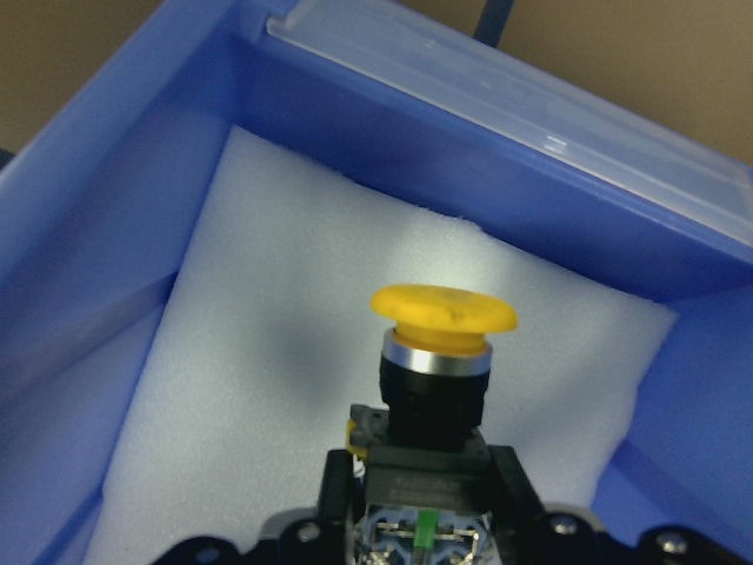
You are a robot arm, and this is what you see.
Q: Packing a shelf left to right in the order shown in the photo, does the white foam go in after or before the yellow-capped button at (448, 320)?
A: Before.
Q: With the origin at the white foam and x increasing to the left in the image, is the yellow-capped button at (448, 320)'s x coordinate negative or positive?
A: Negative.
